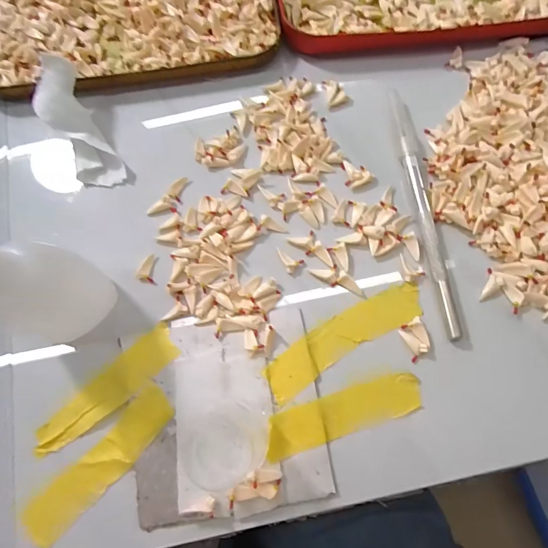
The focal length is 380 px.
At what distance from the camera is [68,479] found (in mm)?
181

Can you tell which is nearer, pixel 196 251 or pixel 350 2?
pixel 196 251

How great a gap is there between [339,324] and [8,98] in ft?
0.831

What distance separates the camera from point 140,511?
17.7 cm

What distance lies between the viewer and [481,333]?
201mm

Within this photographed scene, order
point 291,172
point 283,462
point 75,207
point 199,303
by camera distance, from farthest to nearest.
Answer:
point 75,207 > point 291,172 > point 199,303 > point 283,462

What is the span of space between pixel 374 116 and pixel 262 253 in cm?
11.4

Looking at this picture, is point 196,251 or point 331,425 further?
point 196,251

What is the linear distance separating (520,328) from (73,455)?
0.235 m

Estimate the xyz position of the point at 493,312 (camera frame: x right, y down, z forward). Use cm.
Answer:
(11.6, 2.0, 20.4)

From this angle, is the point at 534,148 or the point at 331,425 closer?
the point at 331,425

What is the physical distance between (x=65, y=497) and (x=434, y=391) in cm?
18.5

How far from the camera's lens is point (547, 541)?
31.96 inches

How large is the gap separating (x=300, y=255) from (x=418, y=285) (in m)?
0.065

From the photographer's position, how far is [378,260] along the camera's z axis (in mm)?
212

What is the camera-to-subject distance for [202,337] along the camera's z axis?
0.198 meters

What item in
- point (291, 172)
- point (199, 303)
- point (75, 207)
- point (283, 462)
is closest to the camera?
point (283, 462)

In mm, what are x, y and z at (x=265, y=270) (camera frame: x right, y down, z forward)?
(-5, -2, 211)

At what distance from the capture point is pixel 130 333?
200 millimetres

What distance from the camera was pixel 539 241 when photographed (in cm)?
20.3

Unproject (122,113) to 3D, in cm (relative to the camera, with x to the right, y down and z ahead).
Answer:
(-9.9, -10.5, 24.5)

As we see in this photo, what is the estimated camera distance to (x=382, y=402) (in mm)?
191

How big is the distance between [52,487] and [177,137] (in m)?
0.226
